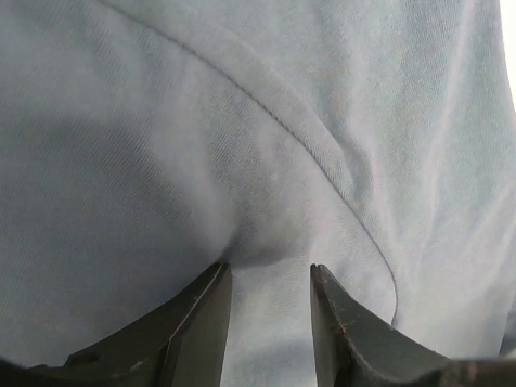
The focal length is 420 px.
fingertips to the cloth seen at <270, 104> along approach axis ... 28 mm
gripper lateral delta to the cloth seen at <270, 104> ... right: 2 mm
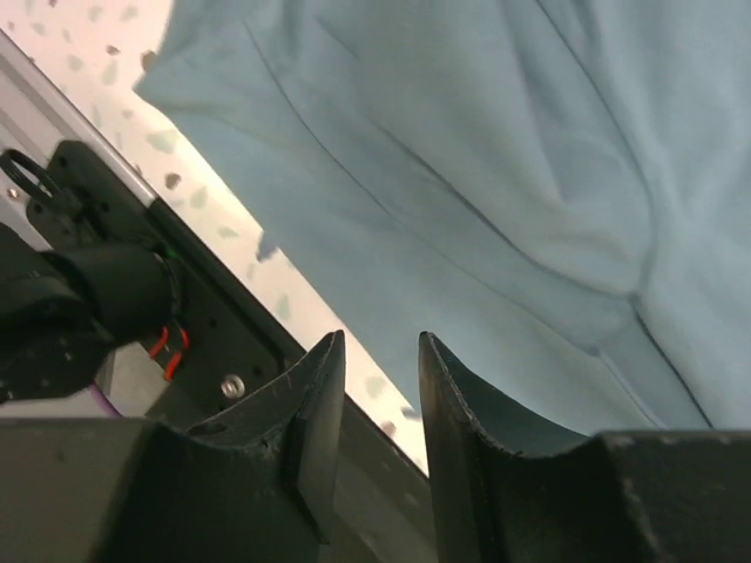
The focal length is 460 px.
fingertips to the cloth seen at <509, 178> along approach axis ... 100 mm
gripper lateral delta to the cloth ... right: 61 mm
